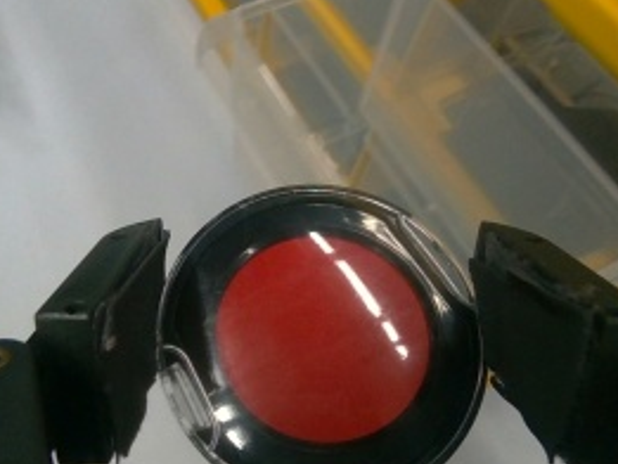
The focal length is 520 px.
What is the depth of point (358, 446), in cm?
7.4
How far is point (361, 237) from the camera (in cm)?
8.9
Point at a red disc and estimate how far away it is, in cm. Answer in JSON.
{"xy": [318, 342], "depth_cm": 8.1}
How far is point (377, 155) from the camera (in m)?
0.254
